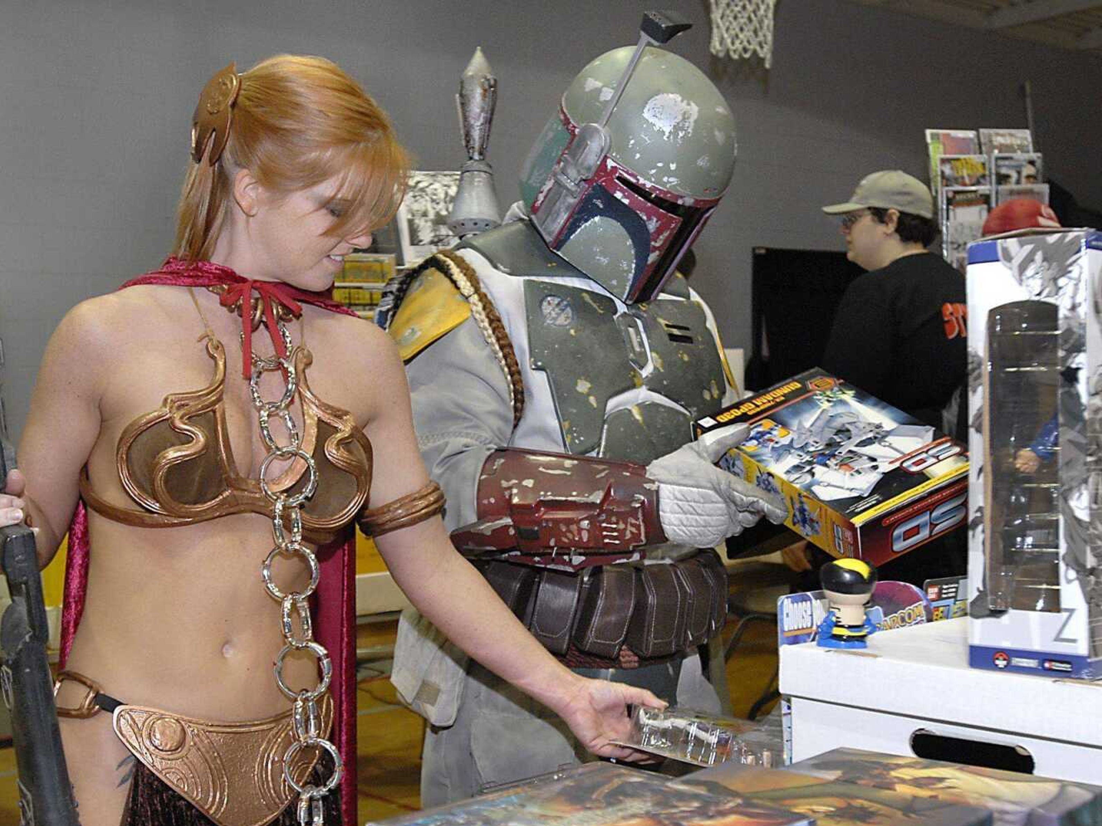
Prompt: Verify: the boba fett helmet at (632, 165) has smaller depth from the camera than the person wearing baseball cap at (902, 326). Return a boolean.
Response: True

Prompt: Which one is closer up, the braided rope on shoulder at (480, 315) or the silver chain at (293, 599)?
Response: The silver chain

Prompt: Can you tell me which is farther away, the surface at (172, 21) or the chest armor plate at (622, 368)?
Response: The surface at (172, 21)

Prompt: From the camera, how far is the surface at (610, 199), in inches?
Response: About 110.1 in

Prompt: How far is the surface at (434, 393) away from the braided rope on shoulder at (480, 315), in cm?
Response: About 12.5 cm

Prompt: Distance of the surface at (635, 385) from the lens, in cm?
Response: About 283.8 cm

